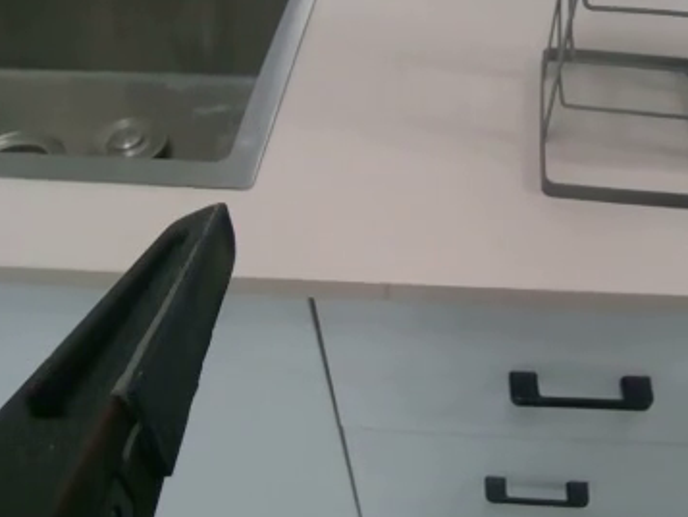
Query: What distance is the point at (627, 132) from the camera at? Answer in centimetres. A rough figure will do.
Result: 43 cm.
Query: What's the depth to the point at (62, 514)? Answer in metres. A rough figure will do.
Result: 0.07 m.
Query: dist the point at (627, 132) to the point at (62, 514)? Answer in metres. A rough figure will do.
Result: 0.44 m.
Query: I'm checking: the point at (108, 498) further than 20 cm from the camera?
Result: No.
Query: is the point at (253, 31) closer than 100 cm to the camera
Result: Yes.
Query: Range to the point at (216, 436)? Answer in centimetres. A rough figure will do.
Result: 56 cm.
